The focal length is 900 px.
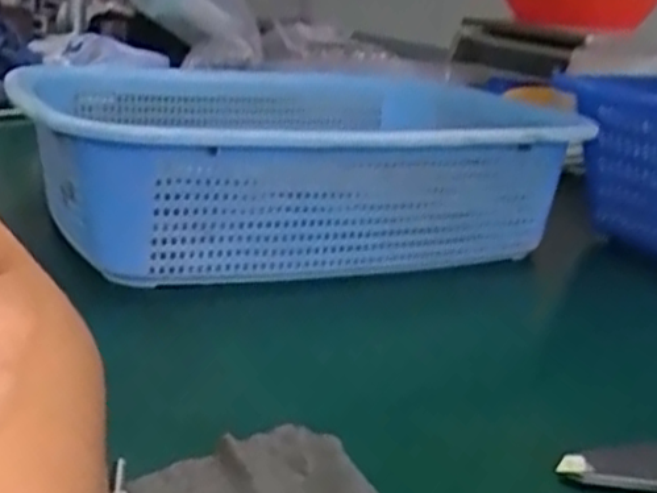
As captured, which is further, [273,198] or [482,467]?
[482,467]

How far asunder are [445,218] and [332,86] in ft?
0.58

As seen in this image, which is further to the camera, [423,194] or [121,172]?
[423,194]

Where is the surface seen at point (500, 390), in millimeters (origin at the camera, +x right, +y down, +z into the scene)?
(101, 84, 528)

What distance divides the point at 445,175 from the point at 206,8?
2.392 feet

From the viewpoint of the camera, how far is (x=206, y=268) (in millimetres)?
468

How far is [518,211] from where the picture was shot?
0.54 m

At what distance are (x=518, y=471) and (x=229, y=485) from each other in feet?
0.86

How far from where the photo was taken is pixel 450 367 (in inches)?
21.59

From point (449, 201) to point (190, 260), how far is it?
15.2 cm

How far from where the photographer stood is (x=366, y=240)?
50.1 centimetres

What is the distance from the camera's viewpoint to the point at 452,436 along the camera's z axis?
0.54 m

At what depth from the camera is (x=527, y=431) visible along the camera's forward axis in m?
0.51

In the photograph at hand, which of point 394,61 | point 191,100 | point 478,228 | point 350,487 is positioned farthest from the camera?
point 394,61

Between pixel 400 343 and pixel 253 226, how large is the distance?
0.473ft

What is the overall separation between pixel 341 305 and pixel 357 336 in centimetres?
2.2

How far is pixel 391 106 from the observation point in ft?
2.17

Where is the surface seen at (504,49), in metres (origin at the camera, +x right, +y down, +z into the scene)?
(0.186, -0.208, 0.953)

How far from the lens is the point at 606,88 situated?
0.56m

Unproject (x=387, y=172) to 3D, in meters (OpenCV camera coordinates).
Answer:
(0.032, -0.040, 0.485)

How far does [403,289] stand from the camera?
1.827 feet

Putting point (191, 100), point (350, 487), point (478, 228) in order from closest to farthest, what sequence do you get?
point (350, 487) → point (478, 228) → point (191, 100)

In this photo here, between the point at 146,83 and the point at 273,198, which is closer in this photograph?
the point at 273,198
